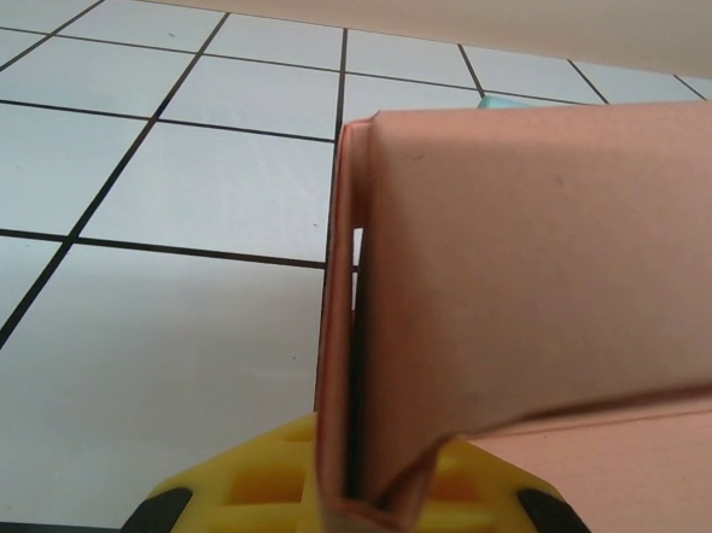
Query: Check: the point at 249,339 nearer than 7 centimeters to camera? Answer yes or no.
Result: No.
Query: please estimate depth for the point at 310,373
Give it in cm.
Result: Around 15.1 centimeters.
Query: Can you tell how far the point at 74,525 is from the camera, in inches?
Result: Around 4.4 inches.
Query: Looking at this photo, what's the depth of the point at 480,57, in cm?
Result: Around 39.7 centimeters.
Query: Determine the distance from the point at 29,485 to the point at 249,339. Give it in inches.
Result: Around 2.7 inches.
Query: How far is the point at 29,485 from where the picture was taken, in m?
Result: Around 0.116 meters.
